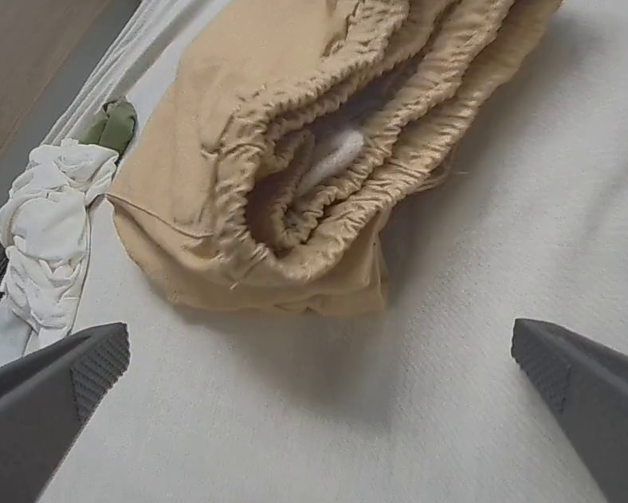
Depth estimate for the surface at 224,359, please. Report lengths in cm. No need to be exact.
19cm

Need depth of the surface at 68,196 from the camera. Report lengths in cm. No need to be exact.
40cm

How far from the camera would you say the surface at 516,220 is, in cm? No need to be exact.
12cm

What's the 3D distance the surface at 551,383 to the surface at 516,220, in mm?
52mm

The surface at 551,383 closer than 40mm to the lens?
no

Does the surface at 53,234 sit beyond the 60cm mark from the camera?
no

